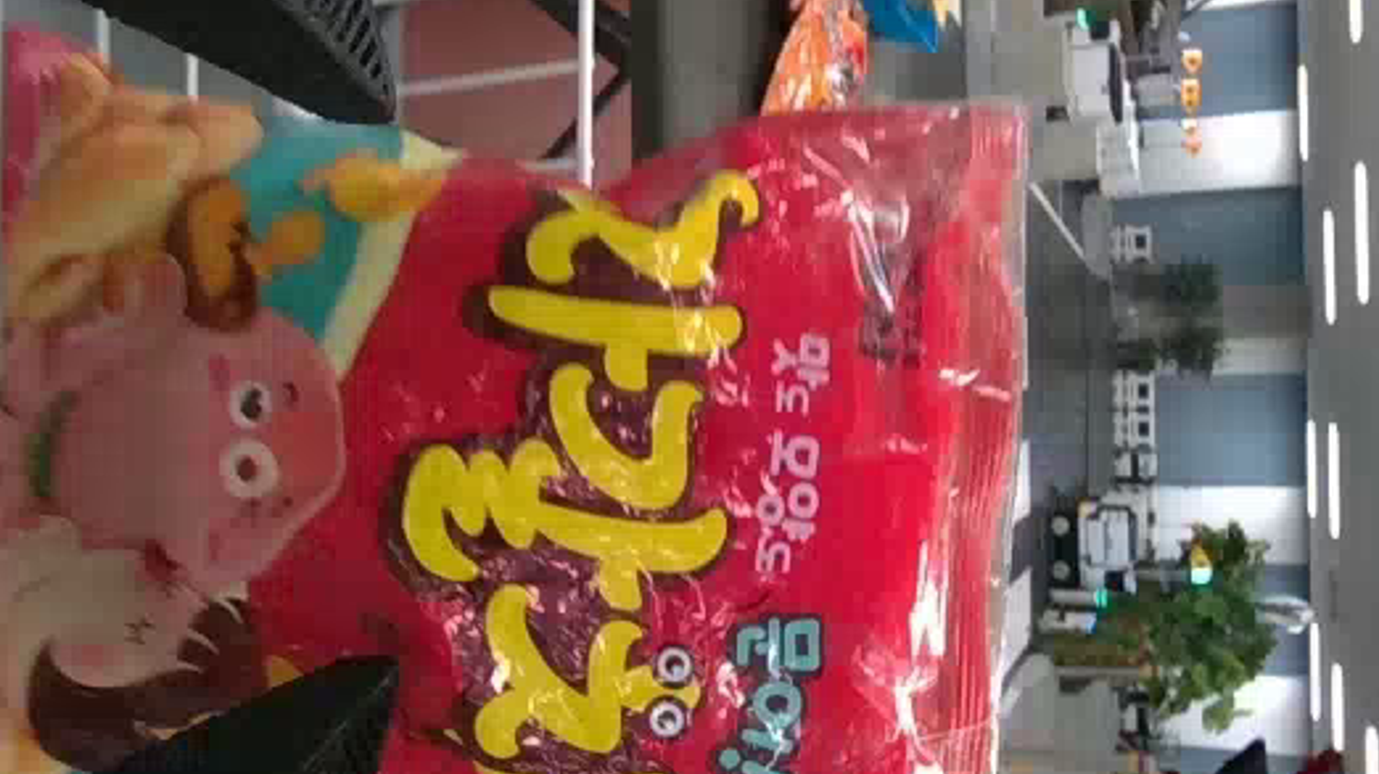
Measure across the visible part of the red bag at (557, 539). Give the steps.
True span ≈ 13.2 cm
Edge pixels: (292, 530), (997, 556)
Apparent span = √((997 − 292)² + (556 − 530)²) = 705 px
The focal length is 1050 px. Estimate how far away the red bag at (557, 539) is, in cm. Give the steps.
Distance = focal length × true span / apparent span = 1050 × 13.2 / 705 = 19.7 cm
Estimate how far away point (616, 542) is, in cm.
18.2
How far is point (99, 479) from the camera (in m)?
0.186
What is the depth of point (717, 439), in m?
0.186
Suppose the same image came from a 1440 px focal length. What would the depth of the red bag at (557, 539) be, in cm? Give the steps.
Distance = focal length × true span / apparent span = 1440 × 13.2 / 705 = 27.0 cm
